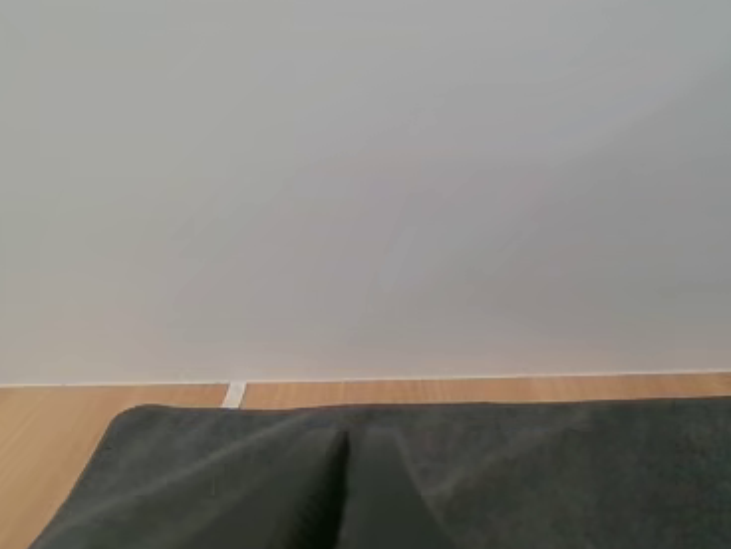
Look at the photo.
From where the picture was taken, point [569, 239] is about 48 centimetres away.
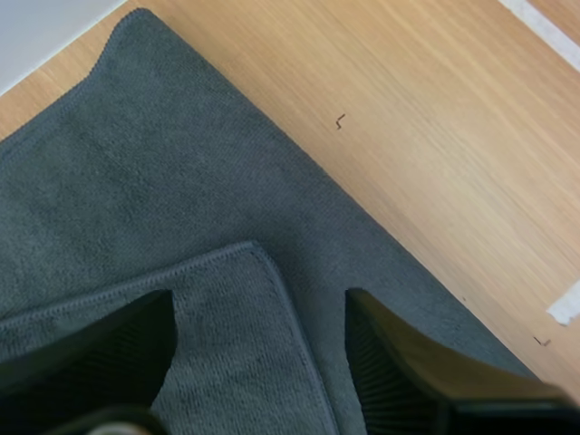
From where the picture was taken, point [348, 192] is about 20 centimetres away.
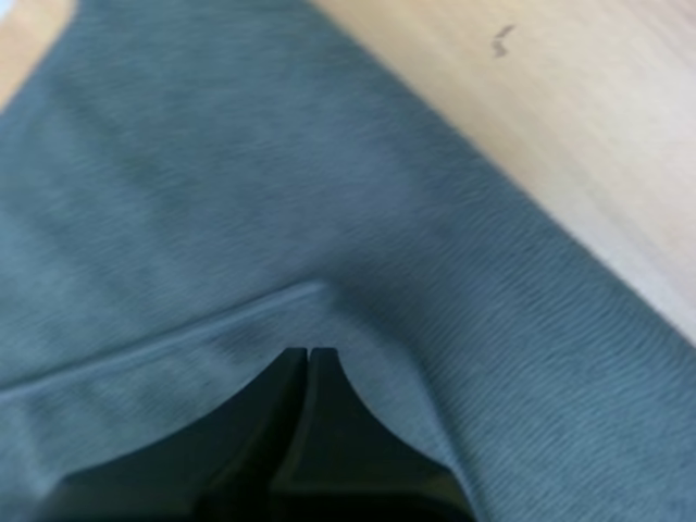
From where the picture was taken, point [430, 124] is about 13 centimetres away.
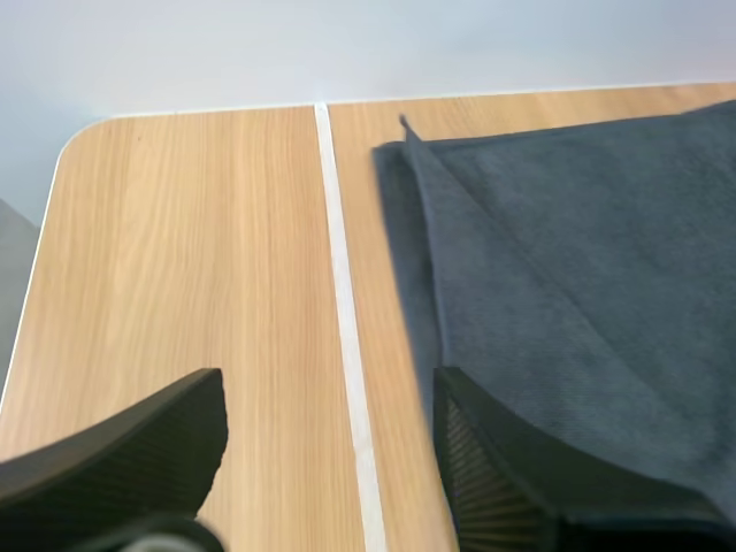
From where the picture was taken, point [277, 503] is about 26 centimetres away.
